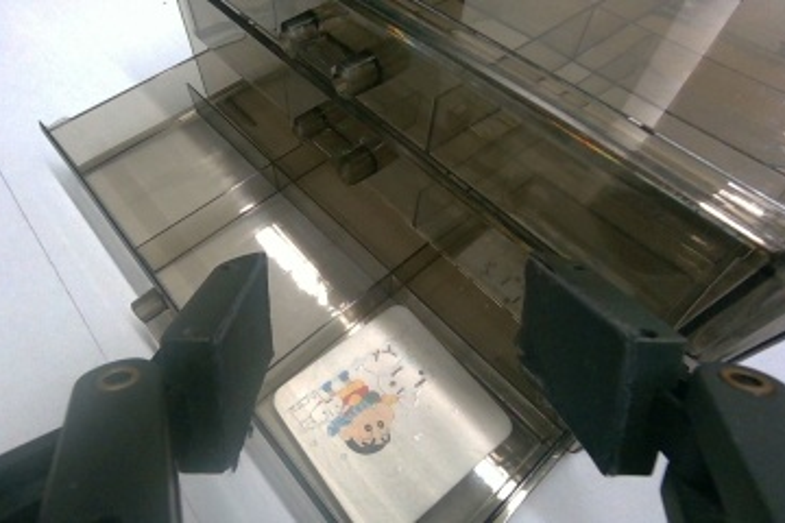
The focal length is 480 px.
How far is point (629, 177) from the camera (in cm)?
8.6
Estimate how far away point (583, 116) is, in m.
0.091
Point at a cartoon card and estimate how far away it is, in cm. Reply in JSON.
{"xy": [395, 421], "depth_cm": 15.1}
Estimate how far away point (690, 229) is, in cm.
8.2
